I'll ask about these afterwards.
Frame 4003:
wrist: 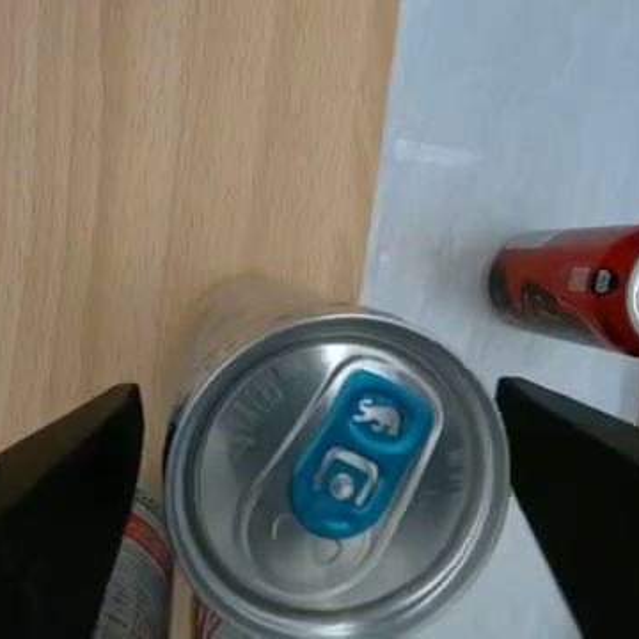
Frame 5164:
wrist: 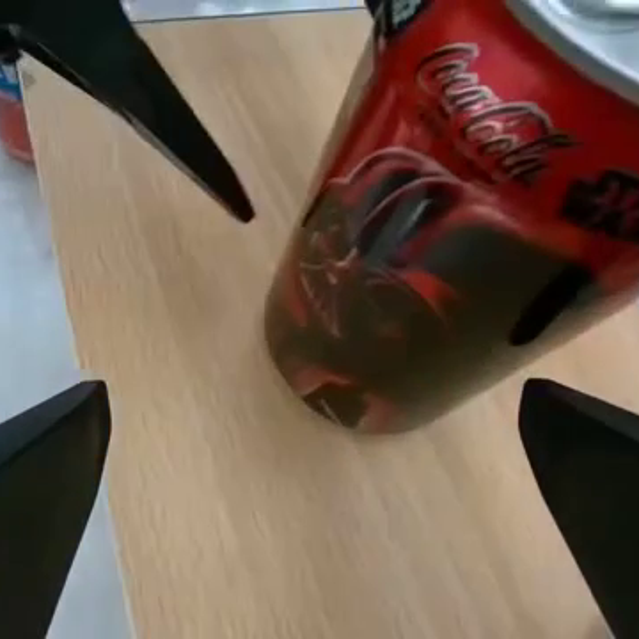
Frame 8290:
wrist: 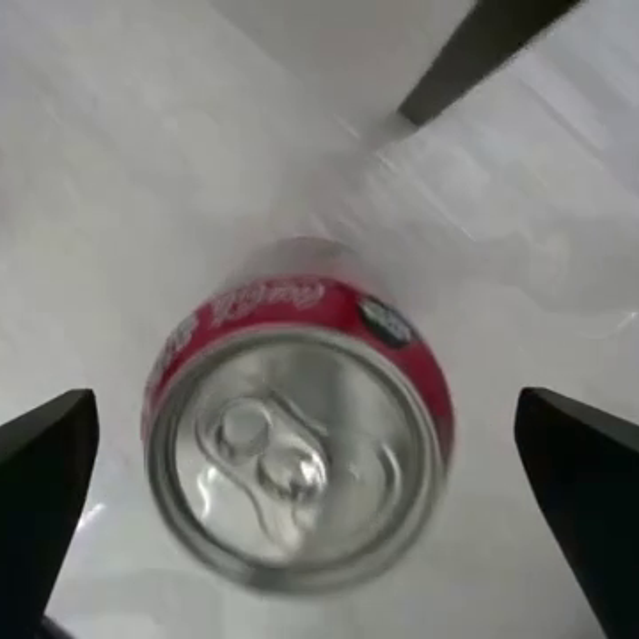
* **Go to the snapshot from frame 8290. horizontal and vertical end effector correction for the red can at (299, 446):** 0.4 centimetres left / 0.5 centimetres down.
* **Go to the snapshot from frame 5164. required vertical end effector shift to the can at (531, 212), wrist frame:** 4.0 centimetres up.
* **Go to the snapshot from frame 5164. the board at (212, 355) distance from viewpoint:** 17.0 centimetres.
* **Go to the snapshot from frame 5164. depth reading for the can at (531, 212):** 9.0 centimetres.
